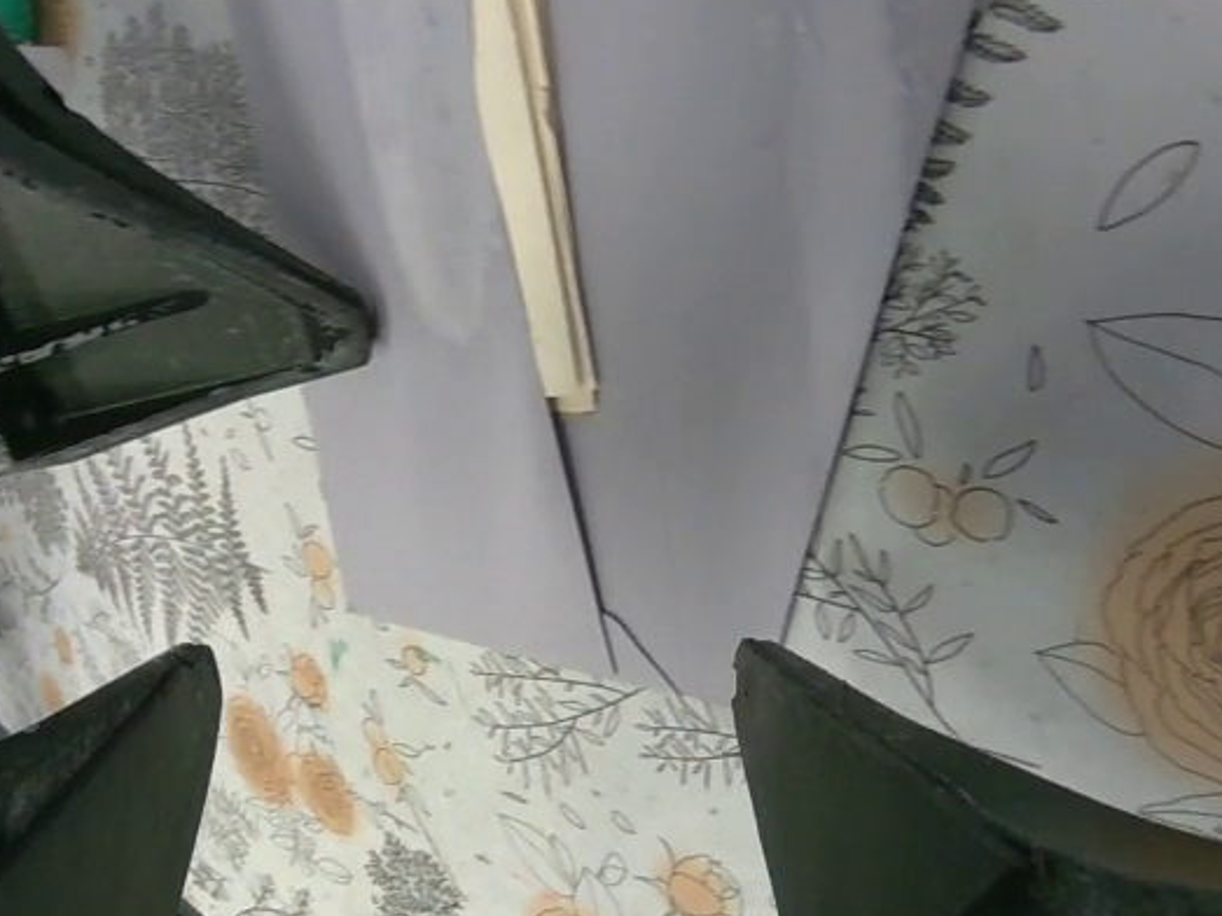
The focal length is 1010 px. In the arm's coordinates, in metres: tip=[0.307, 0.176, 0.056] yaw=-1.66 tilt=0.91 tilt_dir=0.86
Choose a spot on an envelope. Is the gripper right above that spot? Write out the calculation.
Envelope: pixel (582, 543)
Where the gripper would land: (692, 562)
Error right in the image: about -0.026 m
Error up in the image: about -0.003 m
Image right, in the arm's axes = (cos(yaw), sin(yaw)) = (cos(-1.66), sin(-1.66)) = (-0.089, -0.996)
Image up, in the arm's axes = (-sin(yaw), cos(yaw)) = (0.996, -0.089)
Move = error right * image right + error up * image up = -0.026 * (-0.089, -0.996) + (-0.003) * (0.996, -0.089) = (-0.001, 0.026) m
New position = tip + move = (0.307, 0.176) + (-0.001, 0.026) = (0.306, 0.202) m
Distance to move = sqrt((-0.001)^2 + 0.026^2) = 0.026 m
Lined up (within 0.02 m)? 0.026 >= 0.02, so no
